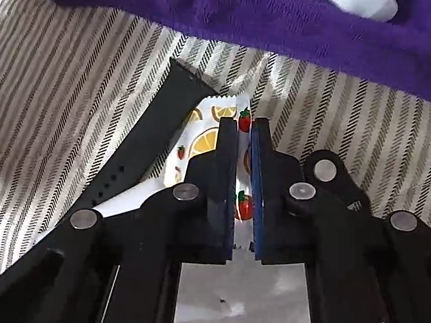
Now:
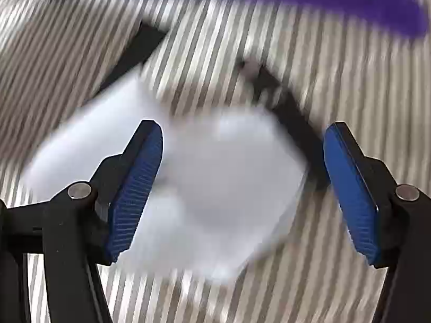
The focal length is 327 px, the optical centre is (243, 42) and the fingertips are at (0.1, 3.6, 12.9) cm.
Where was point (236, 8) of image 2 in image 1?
[312, 74]
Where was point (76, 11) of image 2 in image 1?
[88, 32]
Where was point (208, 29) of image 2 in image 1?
[271, 99]
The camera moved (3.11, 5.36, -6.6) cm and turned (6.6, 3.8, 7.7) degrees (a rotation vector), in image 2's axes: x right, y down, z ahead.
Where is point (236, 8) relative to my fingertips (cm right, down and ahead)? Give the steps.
Same point in image 1: (312, 74)
Lens distortion: small
With the camera's turn undone = (312, 74) rotated by (-6.6, -3.8, -7.7) degrees = (297, 104)
Disparity in y = 104 - 8 = 96 px
Pixels from centre = 104 - 42 = 62 px
Depth = (focal length * move down - pixels from centre * move ahead) / disparity = (327 * 5.36 - 62 * (-6.6)) / 96 = (1752.72 - (-409.2)) / 96 = 2161.92 / 96 = 22.5 cm
Right of the camera = (x - centre x) * depth / focal length = (236 - 243) * 22.5 / 327 = -0.5 cm
Down from the camera = (y - centre y) * depth / focal length = (8 - 42) * 22.5 / 327 = -2.3 cm
From the fingertips = (right, down, depth) - fingertips = (-0.5, -2.3, 22.5) - (0.1, 3.6, 12.9) = (-0.6, -5.9, 9.6) cm
Between the fingers? no
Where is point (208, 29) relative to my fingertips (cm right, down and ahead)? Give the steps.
Same point in image 1: (271, 99)
Lens distortion: small
With the camera's turn undone = (271, 99) rotated by (-6.6, -3.8, -7.7) degrees = (260, 135)
Disparity in y = 135 - 29 = 106 px
Pixels from centre = 135 - 42 = 93 px
Depth = (focal length * move down - pixels from centre * move ahead) / disparity = (327 * 5.36 - 93 * (-6.6)) / 106 = (1752.72 - (-613.8)) / 106 = 2366.52 / 106 = 22.3 cm
Right of the camera = (x - centre x) * depth / focal length = (208 - 243) * 22.3 / 327 = -2.4 cm
Down from the camera = (y - centre y) * depth / focal length = (29 - 42) * 22.3 / 327 = -0.9 cm
From the fingertips = (right, down, depth) - fingertips = (-2.4, -0.9, 22.3) - (0.1, 3.6, 12.9) = (-2.5, -4.5, 9.4) cm
Between the fingers? no
